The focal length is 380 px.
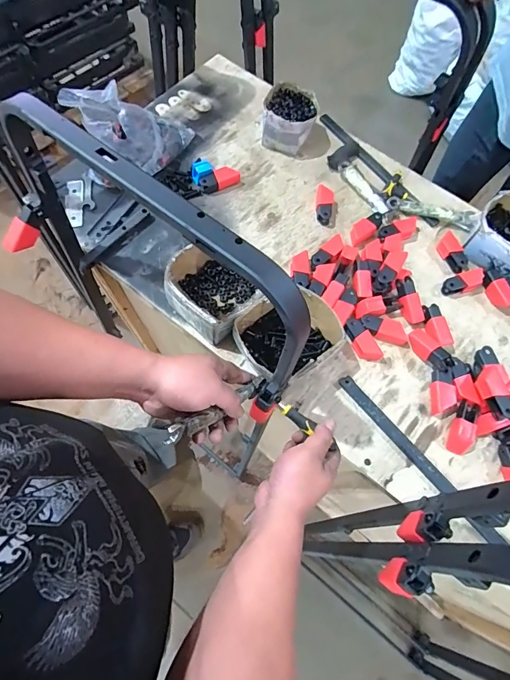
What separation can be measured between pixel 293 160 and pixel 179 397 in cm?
69.4

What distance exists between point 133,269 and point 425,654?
1.425 metres

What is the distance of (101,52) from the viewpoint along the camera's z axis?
1.877 meters

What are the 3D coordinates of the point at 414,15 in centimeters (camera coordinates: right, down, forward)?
(86.0, -175.1, 206.9)

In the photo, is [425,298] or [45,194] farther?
[425,298]

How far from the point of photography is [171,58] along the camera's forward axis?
98.2 cm

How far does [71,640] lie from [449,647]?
1.436m

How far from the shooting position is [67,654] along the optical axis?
0.745 ft

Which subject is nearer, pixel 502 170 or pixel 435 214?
pixel 435 214

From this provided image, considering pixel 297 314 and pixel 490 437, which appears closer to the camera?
pixel 297 314

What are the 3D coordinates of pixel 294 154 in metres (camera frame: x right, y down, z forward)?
(0.090, -0.428, 0.885)

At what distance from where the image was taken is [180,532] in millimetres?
1216

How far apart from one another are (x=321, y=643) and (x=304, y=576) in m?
0.206

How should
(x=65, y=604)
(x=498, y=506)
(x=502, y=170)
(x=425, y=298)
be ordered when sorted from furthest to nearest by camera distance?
1. (x=502, y=170)
2. (x=425, y=298)
3. (x=498, y=506)
4. (x=65, y=604)

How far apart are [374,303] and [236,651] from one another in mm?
566

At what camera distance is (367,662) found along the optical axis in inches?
49.67

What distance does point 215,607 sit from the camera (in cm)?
34.7

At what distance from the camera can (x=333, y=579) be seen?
1.317 m

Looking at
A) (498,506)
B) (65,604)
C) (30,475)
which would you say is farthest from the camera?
(498,506)

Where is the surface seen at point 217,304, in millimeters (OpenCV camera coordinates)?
(-70, -67, 722)

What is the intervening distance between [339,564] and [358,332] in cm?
98.8

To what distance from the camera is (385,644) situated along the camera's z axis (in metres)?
1.262

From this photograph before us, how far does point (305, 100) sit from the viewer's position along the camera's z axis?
2.831 feet
